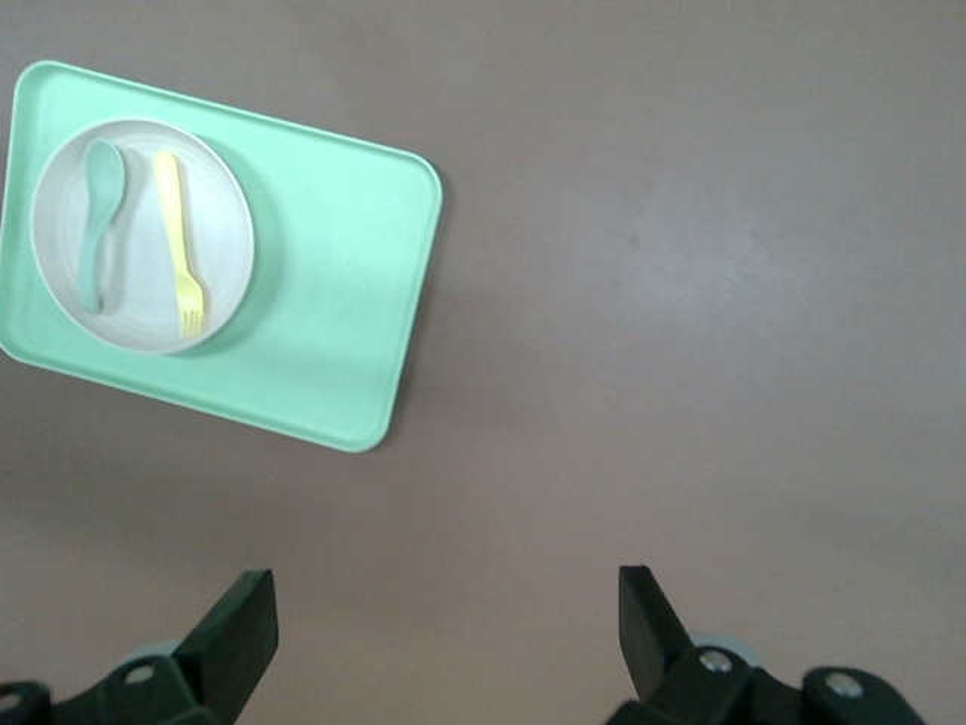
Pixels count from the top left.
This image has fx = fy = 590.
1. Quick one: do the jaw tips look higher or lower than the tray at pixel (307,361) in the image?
Lower.
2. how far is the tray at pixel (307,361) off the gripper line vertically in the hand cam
Up: 2.0 cm.
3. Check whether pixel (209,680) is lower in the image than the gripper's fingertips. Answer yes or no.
Yes.
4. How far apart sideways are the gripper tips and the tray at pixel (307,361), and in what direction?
Left: 14.7 cm.
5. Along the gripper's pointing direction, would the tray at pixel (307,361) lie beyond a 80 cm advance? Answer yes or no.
No.
